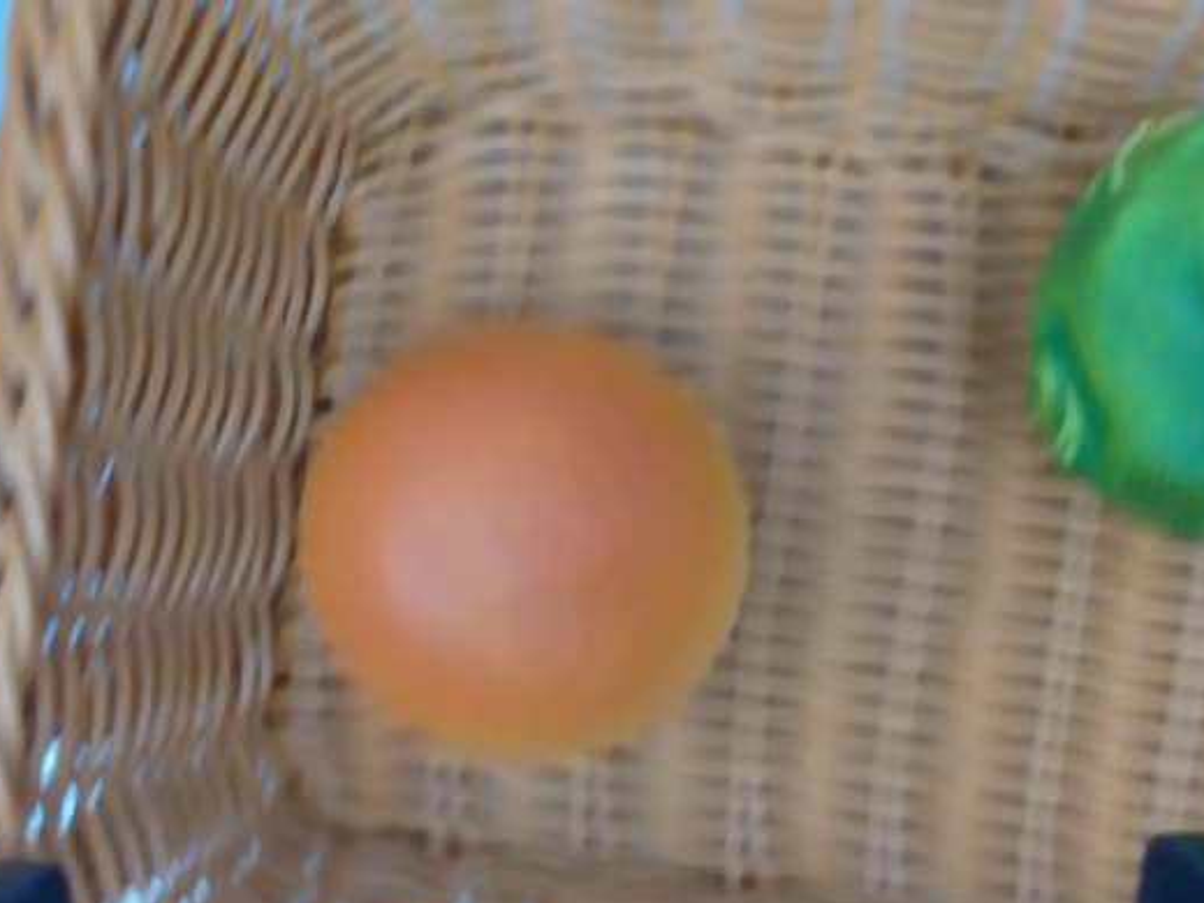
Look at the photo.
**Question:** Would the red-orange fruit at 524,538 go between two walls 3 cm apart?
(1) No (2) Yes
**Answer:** (1)

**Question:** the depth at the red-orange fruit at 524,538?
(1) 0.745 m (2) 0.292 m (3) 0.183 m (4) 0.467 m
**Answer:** (3)

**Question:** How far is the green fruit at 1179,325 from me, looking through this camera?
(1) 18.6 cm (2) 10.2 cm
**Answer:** (1)

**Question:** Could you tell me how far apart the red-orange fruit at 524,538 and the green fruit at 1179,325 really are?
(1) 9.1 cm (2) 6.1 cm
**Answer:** (1)

